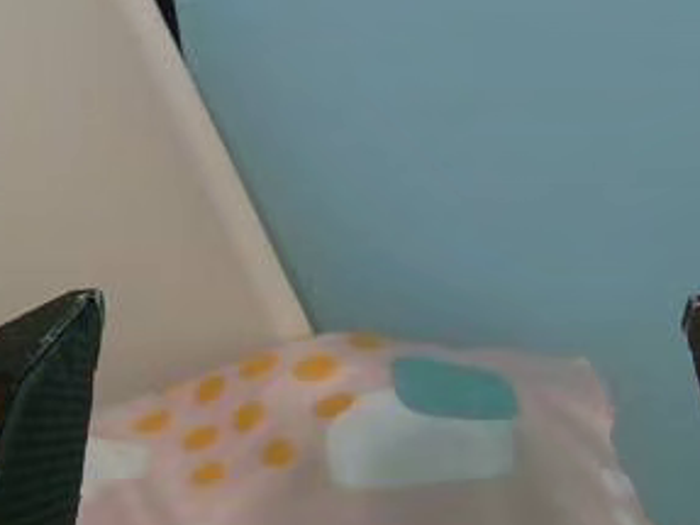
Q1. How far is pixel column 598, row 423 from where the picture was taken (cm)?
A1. Around 40.9 cm.

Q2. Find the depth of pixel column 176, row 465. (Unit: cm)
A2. It's roughly 38.0 cm from the lens.

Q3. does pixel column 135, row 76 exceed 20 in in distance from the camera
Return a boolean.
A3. false

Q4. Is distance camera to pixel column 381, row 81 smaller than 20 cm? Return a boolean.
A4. false

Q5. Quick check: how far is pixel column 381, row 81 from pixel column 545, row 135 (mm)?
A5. approx 71 mm

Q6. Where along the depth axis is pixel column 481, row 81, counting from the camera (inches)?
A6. I'd estimate 15.3 in.

